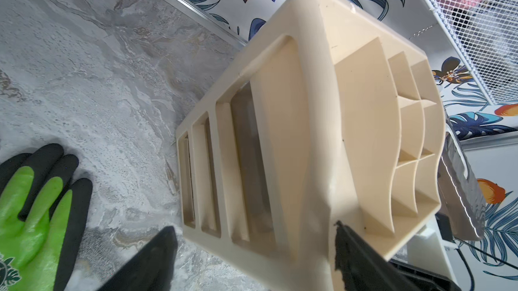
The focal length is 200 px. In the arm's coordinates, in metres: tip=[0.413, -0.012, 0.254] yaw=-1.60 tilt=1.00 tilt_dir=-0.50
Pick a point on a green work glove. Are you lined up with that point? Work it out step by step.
Green work glove: at (35, 210)
Where the gripper would land if lowered straight down: (160, 219)
Error right in the picture ~ -0.125 m
Error up in the picture ~ 0.010 m
Picture right, in the arm's axes = (cos(yaw), sin(yaw)) = (cos(-1.60), sin(-1.60)) = (-0.029, -1.000)
Picture up, in the arm's axes = (-sin(yaw), cos(yaw)) = (1.000, -0.029)
Move = error right * picture right + error up * picture up = -0.125 * (-0.029, -1.000) + 0.010 * (1.000, -0.029) = (0.014, 0.125) m
New position = tip + move = (0.413, -0.012) + (0.014, 0.125) = (0.427, 0.113) m
Length of the move = sqrt(0.014**2 + 0.125**2) = 0.126 m
Lined up (within 0.02 m)? 0.126 >= 0.02, so no
